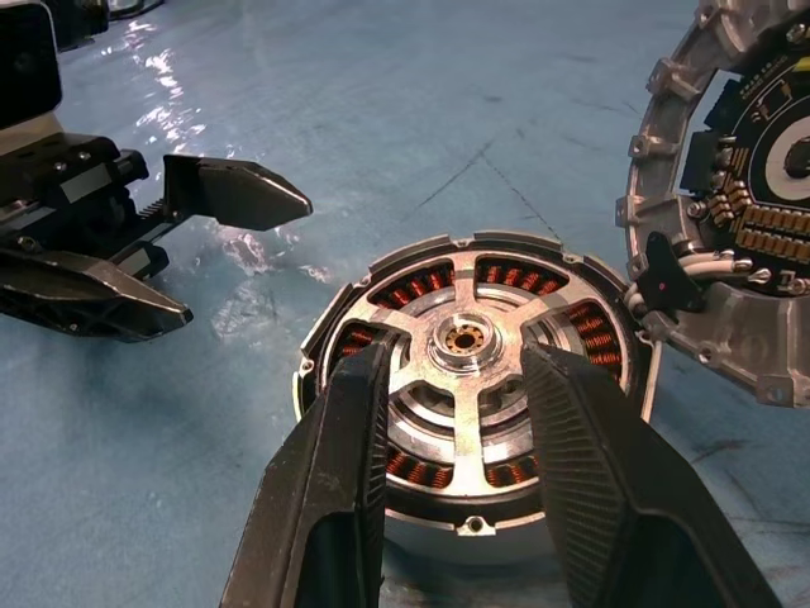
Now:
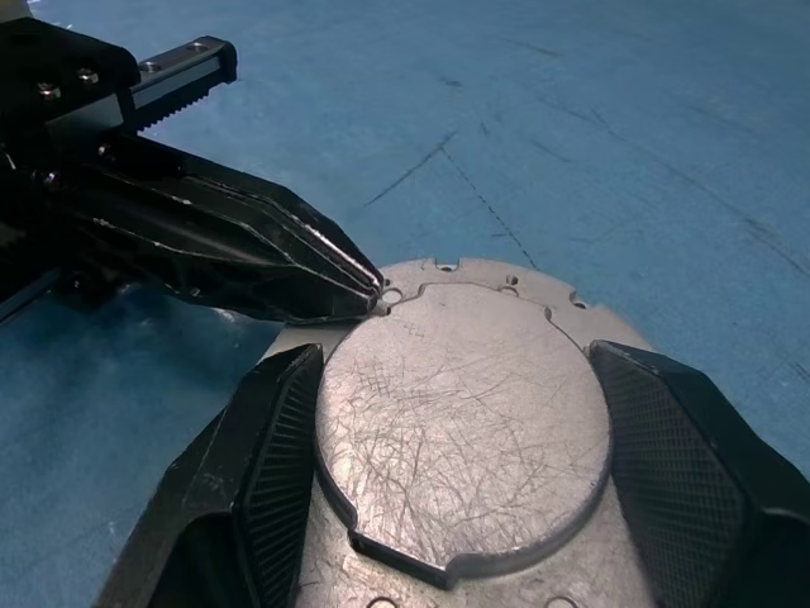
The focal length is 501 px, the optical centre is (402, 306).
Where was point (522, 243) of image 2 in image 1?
[548, 221]
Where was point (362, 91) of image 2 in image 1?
[417, 119]
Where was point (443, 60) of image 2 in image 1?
[487, 82]
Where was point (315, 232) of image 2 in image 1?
moved
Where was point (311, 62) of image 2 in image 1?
[376, 103]
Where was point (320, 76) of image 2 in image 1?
[383, 113]
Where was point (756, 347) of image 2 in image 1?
hidden
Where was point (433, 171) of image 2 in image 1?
[474, 174]
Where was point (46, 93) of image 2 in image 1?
moved
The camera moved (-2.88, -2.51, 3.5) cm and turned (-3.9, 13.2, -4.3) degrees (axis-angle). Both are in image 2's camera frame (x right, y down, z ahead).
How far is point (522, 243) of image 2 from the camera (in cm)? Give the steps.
In image 1: (548, 221)
Lens distortion: small
Corrected for the turn = (548, 221) rotated by (3.9, -13.2, 4.3) degrees = (437, 196)
Disparity in x = 437 − 522 = -85 px
Pixels from centre = 437 − 402 = 35 px
Depth = (focal length × move right − pixels from centre × move ahead) / disparity = (501 × (-2.88) − 35 × 3.5) / (-85) = (-1442.88 − 122.5) / (-85) = -1565.38 / (-85) = 18.4 cm
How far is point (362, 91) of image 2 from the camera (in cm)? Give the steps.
In image 1: (417, 119)
Lens distortion: small
Corrected for the turn = (417, 119) rotated by (3.9, -13.2, 4.3) degrees = (315, 73)
Disparity in x = 315 − 362 = -47 px
Pixels from centre = 315 − 402 = -87 px
Depth = (focal length × move right − pixels from centre × move ahead) / disparity = (501 × (-2.88) − (-87) × 3.5) / (-47) = (-1442.88 − (-304.5)) / (-47) = -1138.38 / (-47) = 24.2 cm
